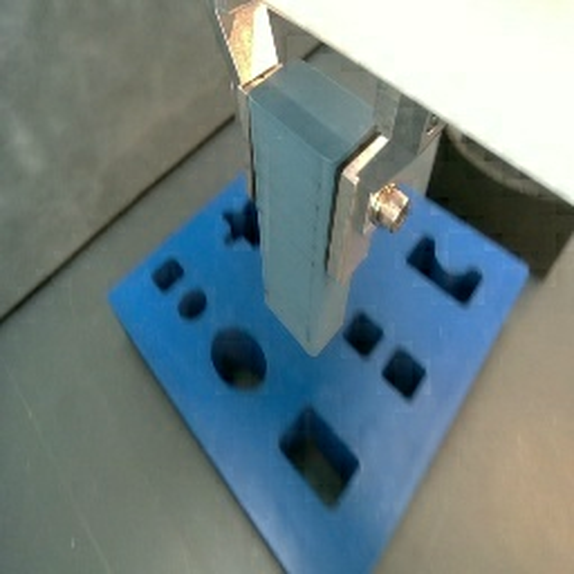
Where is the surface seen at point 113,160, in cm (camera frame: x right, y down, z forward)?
(-18.2, -10.6, 38.0)

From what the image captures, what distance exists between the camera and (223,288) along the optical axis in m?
0.269

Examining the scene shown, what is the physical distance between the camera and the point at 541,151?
0.210ft

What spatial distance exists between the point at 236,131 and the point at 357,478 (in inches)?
14.10

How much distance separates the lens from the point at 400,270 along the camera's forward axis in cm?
26.5

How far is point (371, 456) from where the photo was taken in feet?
0.666

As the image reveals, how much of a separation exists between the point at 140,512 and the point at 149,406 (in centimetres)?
6.0

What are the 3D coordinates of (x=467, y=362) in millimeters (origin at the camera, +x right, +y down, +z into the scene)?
(122, 35, 227)

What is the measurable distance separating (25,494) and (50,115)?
0.873 feet

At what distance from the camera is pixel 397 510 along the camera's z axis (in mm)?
189

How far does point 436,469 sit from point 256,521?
133mm

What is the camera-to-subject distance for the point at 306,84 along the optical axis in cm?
12.9

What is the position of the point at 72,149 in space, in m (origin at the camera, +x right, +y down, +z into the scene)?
(-0.214, -0.109, 0.360)

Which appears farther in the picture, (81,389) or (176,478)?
(81,389)

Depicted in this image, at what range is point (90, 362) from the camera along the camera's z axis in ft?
0.996

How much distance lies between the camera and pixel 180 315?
26.3 cm

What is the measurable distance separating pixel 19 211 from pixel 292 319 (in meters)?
0.305

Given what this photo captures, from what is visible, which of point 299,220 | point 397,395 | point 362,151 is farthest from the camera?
point 397,395

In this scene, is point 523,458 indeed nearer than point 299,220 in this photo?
No

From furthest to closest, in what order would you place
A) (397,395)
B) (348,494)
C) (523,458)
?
(523,458) > (397,395) > (348,494)

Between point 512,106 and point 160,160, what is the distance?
398mm

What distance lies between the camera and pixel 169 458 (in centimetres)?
26.0

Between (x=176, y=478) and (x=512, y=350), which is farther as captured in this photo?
(x=512, y=350)
